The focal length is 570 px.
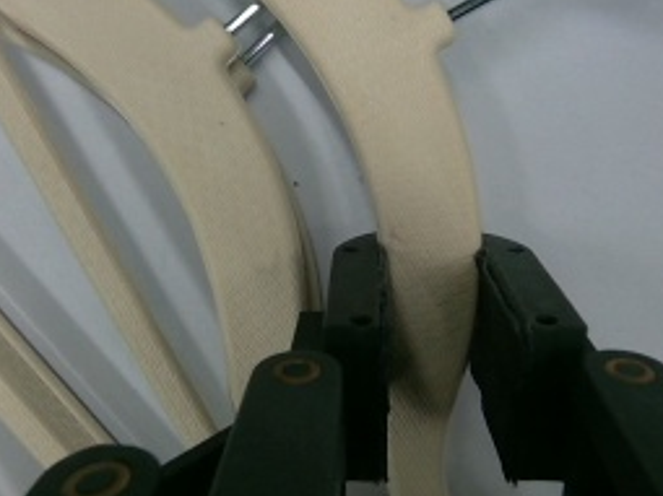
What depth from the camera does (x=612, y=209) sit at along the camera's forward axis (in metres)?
0.106

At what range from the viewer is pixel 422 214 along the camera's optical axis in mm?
84

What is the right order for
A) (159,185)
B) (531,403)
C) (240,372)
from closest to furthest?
(531,403) → (240,372) → (159,185)

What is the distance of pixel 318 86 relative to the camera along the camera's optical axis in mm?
111

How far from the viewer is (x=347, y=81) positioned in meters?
0.084

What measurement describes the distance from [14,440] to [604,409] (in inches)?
4.54

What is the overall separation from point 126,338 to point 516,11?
100mm

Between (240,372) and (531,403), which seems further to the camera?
(240,372)

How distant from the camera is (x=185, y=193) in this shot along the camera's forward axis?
0.093m

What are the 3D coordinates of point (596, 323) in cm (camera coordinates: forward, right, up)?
(10.8, 5.3, -1.5)

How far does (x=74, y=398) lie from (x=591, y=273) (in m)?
0.107

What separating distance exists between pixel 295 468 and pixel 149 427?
7.6cm

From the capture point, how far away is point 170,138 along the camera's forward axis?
0.296 ft

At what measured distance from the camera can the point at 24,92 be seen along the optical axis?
0.103m

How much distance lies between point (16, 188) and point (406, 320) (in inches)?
3.30

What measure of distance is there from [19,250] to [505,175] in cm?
9.8

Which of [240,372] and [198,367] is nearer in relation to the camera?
[240,372]

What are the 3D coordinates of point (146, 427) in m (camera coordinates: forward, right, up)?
(0.118, -0.037, -0.036)

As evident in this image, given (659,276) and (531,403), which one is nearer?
(531,403)

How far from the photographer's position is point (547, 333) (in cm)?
6.7

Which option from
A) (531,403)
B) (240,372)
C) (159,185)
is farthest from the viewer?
(159,185)

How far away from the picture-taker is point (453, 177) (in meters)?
0.083

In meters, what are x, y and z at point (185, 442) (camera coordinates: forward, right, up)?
(0.115, -0.029, -0.039)
